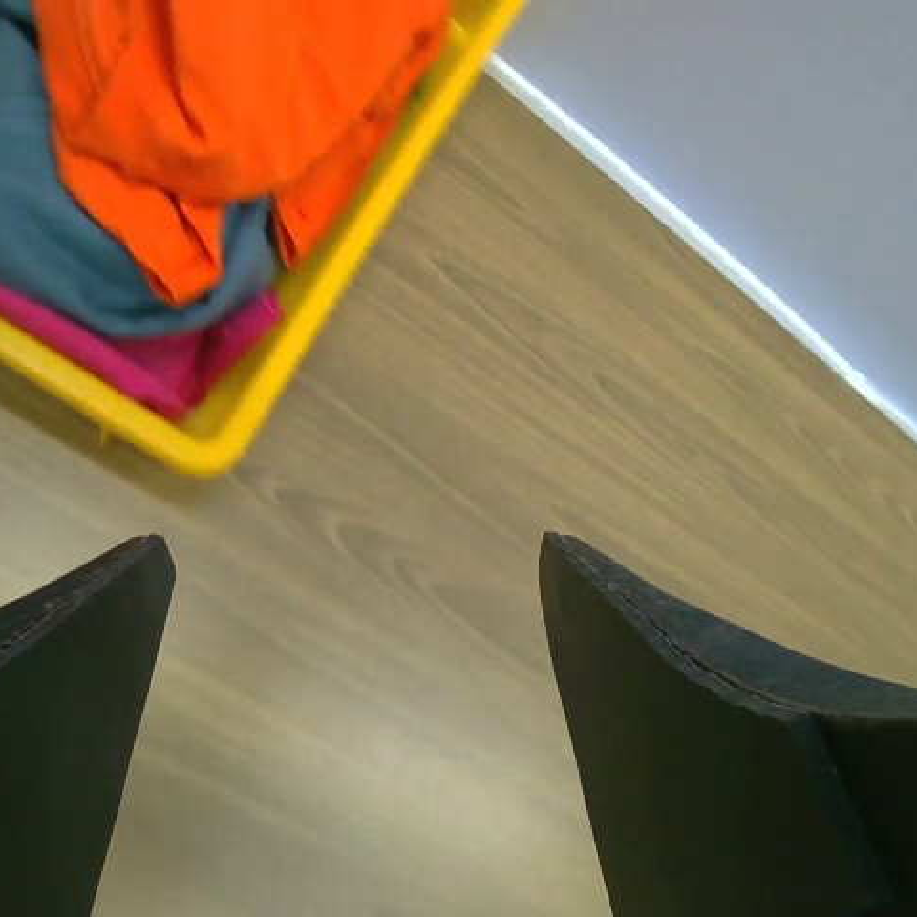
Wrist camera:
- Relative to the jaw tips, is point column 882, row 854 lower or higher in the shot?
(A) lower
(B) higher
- (A) lower
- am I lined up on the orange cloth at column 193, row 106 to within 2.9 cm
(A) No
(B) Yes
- (A) No
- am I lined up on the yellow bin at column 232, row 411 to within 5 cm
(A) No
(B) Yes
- (A) No
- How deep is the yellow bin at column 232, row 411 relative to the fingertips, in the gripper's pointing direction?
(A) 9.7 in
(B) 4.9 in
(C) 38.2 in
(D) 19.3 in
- (B) 4.9 in
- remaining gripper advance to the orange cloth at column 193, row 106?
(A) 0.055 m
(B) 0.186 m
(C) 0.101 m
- (B) 0.186 m
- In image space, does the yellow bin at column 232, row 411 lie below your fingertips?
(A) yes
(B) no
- (B) no
